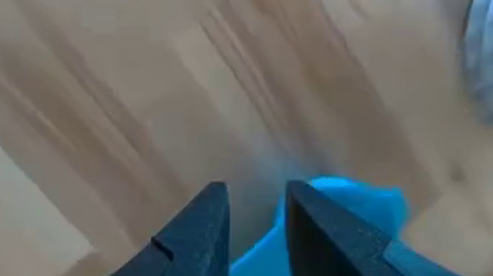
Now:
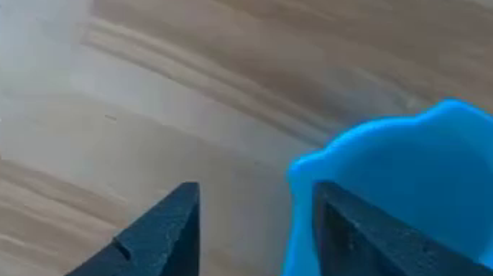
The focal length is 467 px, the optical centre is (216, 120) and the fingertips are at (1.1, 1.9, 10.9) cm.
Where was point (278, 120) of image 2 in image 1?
[282, 141]
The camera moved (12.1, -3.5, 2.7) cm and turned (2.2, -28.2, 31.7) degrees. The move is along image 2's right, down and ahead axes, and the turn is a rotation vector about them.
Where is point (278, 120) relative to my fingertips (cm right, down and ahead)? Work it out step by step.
Match in image 1: (282, 141)
Lens distortion: small
With the camera's turn undone = (282, 141) rotated by (-2.2, 28.2, -31.7) degrees = (552, 46)
Parallax in x = 552 - 278 = 274 px
Pixels from centre = 552 - 216 = 336 px
Depth = (focal length × move right - pixels from centre × move ahead) / parallax = (467 × 12.1 - 336 × 2.7) / 274 = (5650.7 - 907.2) / 274 = 4743.5 / 274 = 17.3 cm
Right of the camera = (x - centre x) × depth / focal length = (278 - 216) × 17.3 / 467 = 2.3 cm
Down from the camera = (y - centre y) × depth / focal length = (120 - 120) × 17.3 / 467 = 0.0 cm
Offset = (right, down, depth) - fingertips = (2.3, 0.0, 17.3) - (1.1, 1.9, 10.9) = (1.2, -1.9, 6.4) cm
Between the fingers? no
